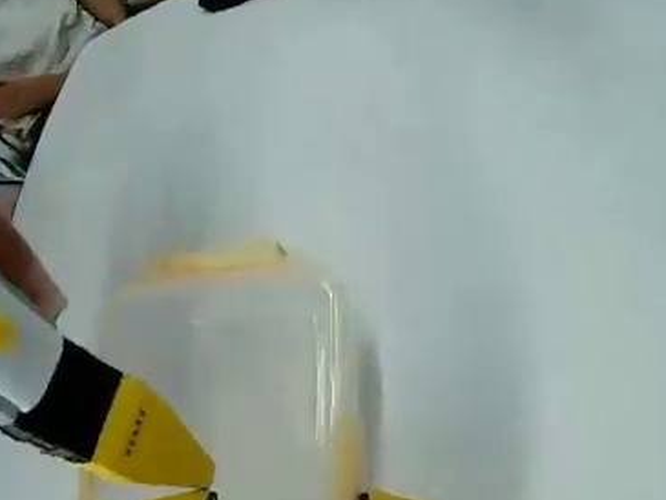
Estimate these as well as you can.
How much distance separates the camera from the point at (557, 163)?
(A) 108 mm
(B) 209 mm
B
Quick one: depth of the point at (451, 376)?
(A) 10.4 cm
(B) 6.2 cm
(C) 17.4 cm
C
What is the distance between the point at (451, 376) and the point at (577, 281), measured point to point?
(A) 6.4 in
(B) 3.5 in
B
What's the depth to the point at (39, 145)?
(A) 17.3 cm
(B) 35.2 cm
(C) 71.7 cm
B
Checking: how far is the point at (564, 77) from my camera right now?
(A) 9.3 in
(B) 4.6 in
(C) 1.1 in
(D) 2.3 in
A
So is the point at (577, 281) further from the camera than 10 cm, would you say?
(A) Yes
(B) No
A
